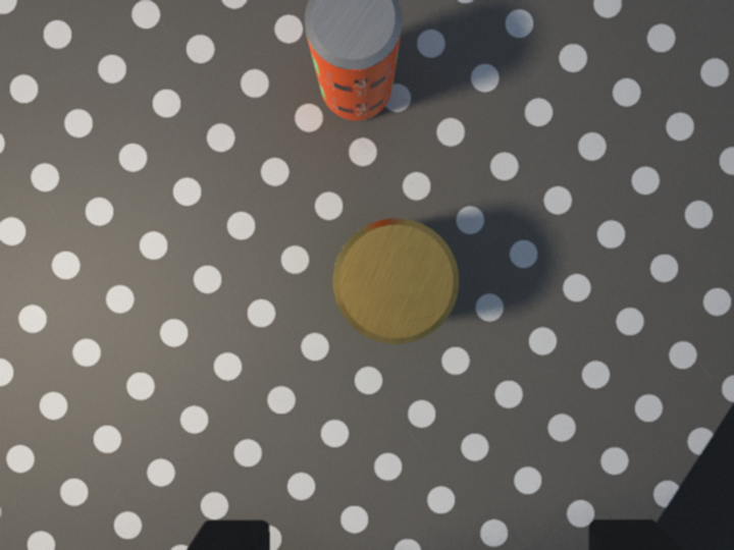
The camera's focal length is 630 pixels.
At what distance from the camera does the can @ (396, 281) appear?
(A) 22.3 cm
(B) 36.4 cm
B

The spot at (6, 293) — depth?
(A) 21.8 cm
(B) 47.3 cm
B

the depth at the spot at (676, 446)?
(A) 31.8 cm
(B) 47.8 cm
B

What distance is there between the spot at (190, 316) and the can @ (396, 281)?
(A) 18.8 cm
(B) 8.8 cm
A

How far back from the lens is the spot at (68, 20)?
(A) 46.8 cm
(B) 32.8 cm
A

